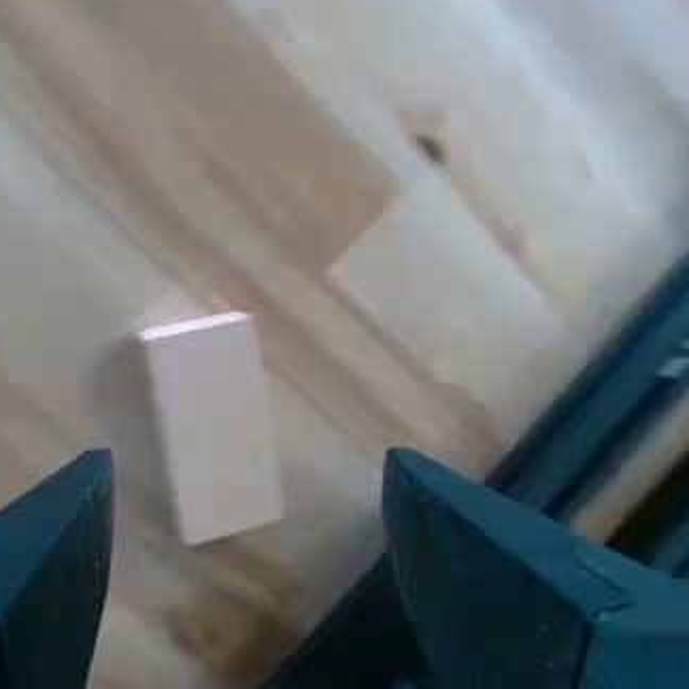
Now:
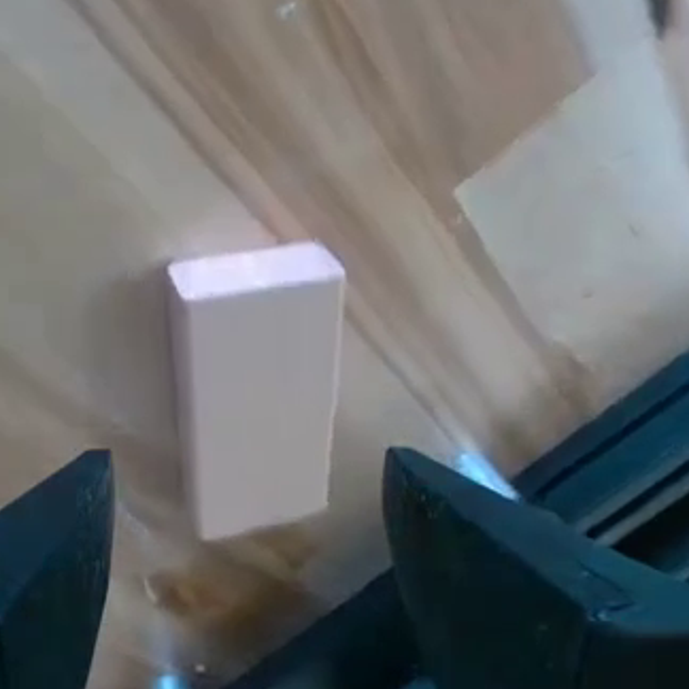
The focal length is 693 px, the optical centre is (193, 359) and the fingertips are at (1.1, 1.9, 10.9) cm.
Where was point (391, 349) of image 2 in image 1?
[317, 397]
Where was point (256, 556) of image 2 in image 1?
[247, 589]
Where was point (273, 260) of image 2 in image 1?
[206, 320]
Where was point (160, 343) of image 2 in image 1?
[139, 392]
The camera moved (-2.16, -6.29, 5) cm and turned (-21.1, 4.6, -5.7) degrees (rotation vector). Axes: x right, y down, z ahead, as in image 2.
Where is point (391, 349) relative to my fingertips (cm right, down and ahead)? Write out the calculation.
In image 1: (317, 397)
Lens distortion: small
Without the rotation = (317, 397) rotated by (21.1, -4.6, 5.7) degrees = (273, 146)
Parallax in y = 146 − 349 = -203 px
Pixels from centre = 146 − 359 = -213 px
Depth = (focal length × move down − pixels from centre × move ahead) / parallax = (693 × (-6.29) − (-213) × 5) / (-203) = (-4358.97 − (-1065)) / (-203) = -3293.97 / (-203) = 16.2 cm
Right of the camera = (x − centre x) × depth / focal length = (391 − 193) × 16.2 / 693 = 4.6 cm
Down from the camera = (y − centre y) × depth / focal length = (349 − 359) × 16.2 / 693 = -0.2 cm
Offset = (right, down, depth) − fingertips = (4.6, -0.2, 16.2) − (1.1, 1.9, 10.9) = (3.5, -2.1, 5.3) cm
If I closed now, would that point be between the fingertips? no
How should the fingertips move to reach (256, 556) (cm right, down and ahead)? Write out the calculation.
In image 1: (247, 589)
Lens distortion: small
Without the rotation = (247, 589) rotated by (21.1, -4.6, 5.7) degrees = (180, 327)
Parallax in y = 327 − 556 = -229 px
Pixels from centre = 327 − 359 = -32 px
Depth = (focal length × move down − pixels from centre × move ahead) / parallax = (693 × (-6.29) − (-32) × 5) / (-229) = (-4358.97 − (-160)) / (-229) = -4198.97 / (-229) = 18.3 cm
Right of the camera = (x − centre x) × depth / focal length = (256 − 193) × 18.3 / 693 = 1.7 cm
Down from the camera = (y − centre y) × depth / focal length = (556 − 359) × 18.3 / 693 = 5.2 cm
Offset = (right, down, depth) − fingertips = (1.7, 5.2, 18.3) − (1.1, 1.9, 10.9) = (0.6, 3.3, 7.4) cm
If I closed now, would that point be between the fingertips? no
